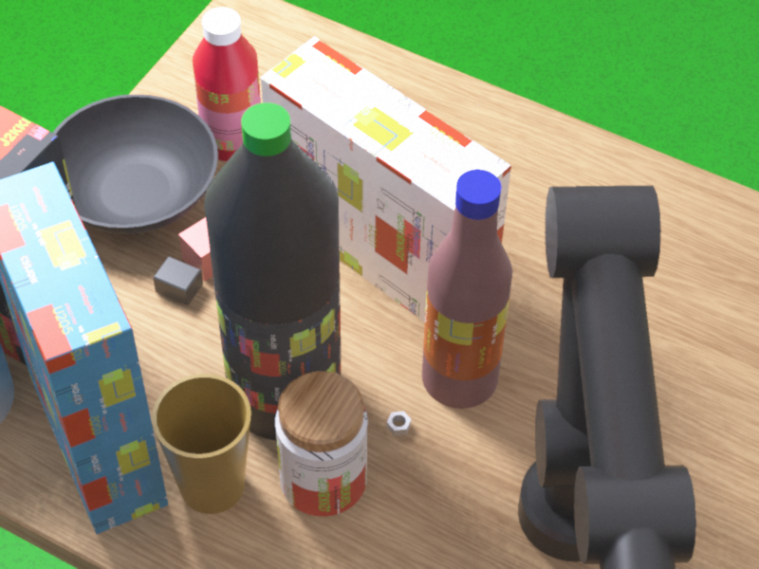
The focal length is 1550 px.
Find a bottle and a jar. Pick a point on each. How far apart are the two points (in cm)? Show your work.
Bottle: pixel (274, 264), depth ≈ 99.9 cm
Jar: pixel (322, 443), depth ≈ 105.6 cm
Offset across the image ≈ 12.4 cm
Depth offset = 105.6 − 99.9 = 5.7 cm
Distance = √(offset across the image² + depth offset²) = √(12.4² + 5.7²) = 13.6 cm
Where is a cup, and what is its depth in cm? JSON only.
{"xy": [203, 429], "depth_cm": 113.7}
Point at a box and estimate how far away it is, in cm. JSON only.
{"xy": [78, 349], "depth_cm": 95.1}
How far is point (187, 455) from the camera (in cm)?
105.6
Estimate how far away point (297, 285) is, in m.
1.024
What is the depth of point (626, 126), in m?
2.476
